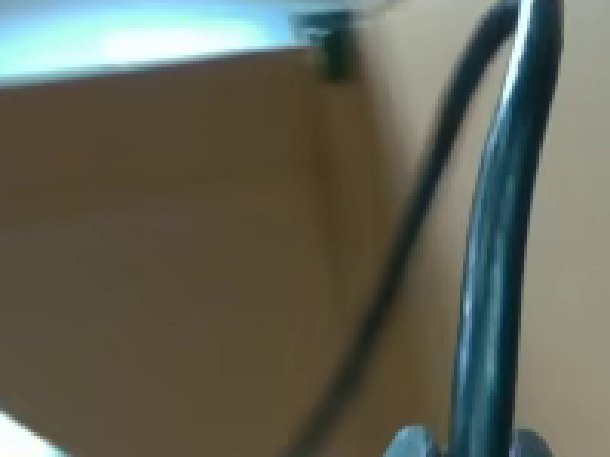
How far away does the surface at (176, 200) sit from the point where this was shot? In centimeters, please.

Around 103 centimeters.

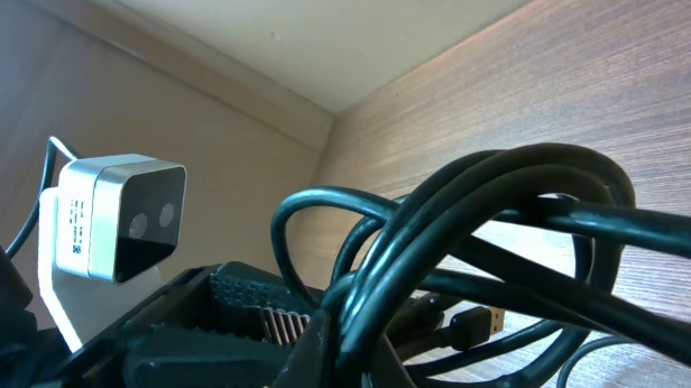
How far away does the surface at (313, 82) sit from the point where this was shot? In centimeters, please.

Around 85 centimeters.

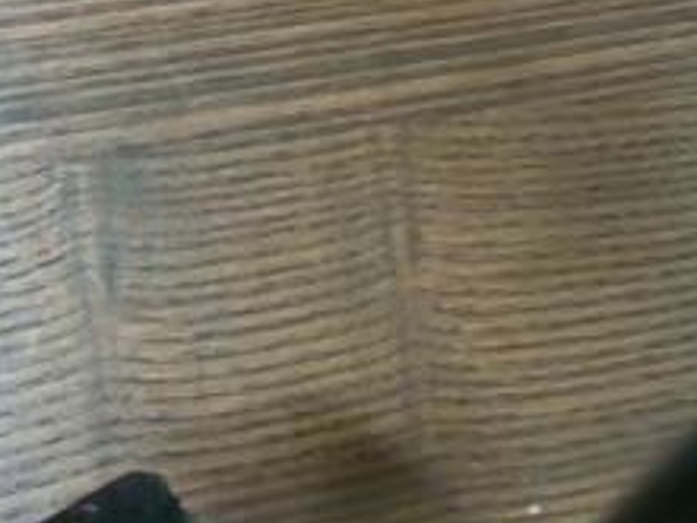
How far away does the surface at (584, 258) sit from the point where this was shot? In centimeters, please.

Around 14 centimeters.

